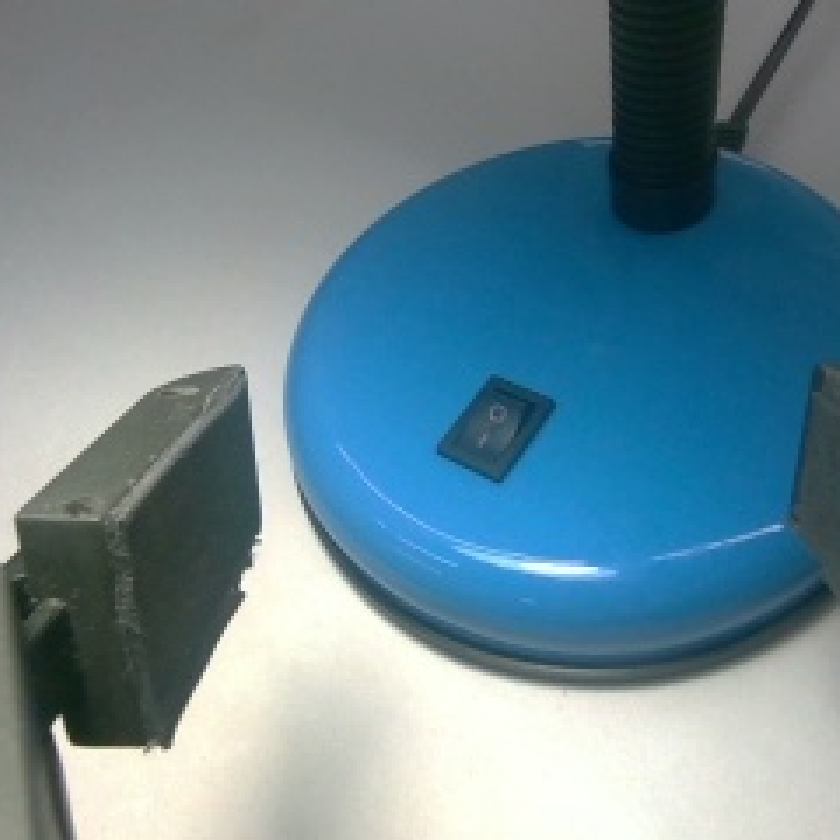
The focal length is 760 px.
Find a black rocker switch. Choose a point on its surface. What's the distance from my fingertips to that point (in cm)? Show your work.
Where the fingertips would meet: pixel (531, 463), depth ≈ 11.2 cm
Black rocker switch: pixel (491, 435), depth ≈ 15.0 cm
Ahead = object depth − fingertip depth = 15.0 − 11.2 = 3.8 cm
Right of the fingertips ≈ -0.5 cm
Down from the fingertips ≈ -0.3 cm
Total distance = √(ahead² + right² + down²) = √(3.8² + (-0.5)² + (-0.3)²) = 3.8 cm
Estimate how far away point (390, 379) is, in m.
0.163
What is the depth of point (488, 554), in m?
0.138
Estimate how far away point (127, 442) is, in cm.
7.9
